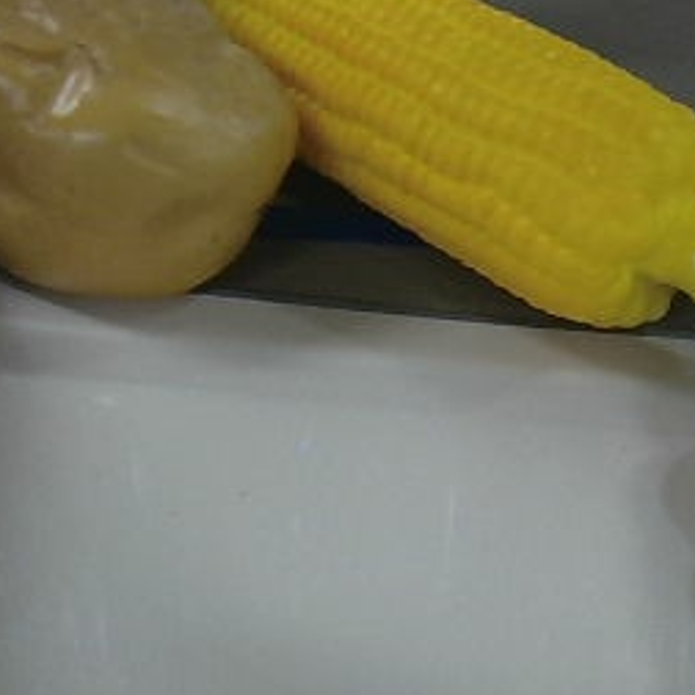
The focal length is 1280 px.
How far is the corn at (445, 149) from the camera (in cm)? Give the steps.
Actual size ~ 4.6 cm
Endpoints: (403, 223), (520, 20)
Size in the image = sqrt((520 - 403)**2 + (223 - 20)**2) = 234 px
Depth = focal length * actual size / size in the image = 1280 * 4.6 / 234 = 25.2 cm
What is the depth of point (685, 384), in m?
0.26
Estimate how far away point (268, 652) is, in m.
0.23
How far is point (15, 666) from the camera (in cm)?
22.3
